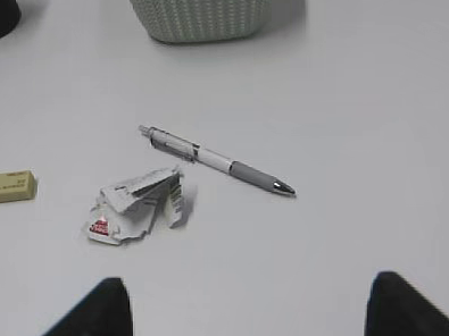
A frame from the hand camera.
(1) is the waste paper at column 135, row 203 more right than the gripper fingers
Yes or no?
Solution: No
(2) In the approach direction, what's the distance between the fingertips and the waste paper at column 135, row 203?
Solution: ~263 millimeters
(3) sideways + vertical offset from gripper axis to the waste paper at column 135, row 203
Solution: Left by 77 millimeters, then down by 93 millimeters
